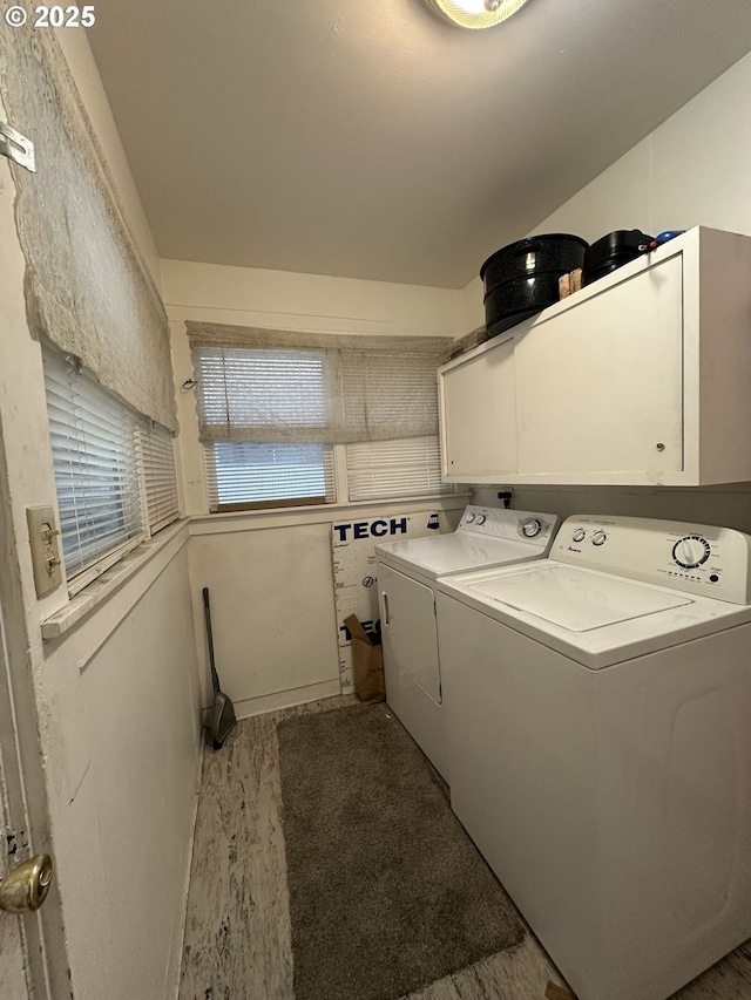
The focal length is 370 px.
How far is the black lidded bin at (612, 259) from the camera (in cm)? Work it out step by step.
Endpoints: (582, 277), (653, 238)
Physical size ≈ 27.8 cm
Size in the image = √((653 − 582)² + (277 − 238)²) = 81 px
Depth = focal length × physical size / size in the image = 370 × 27.8 / 81 = 127.0 cm
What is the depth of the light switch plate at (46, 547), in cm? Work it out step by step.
Endpoints: (40, 506), (51, 594)
Physical size ≈ 12.8 cm
Size in the image = √((51 − 40)² + (594 − 506)²) = 89 px
Depth = focal length × physical size / size in the image = 370 × 12.8 / 89 = 53.2 cm
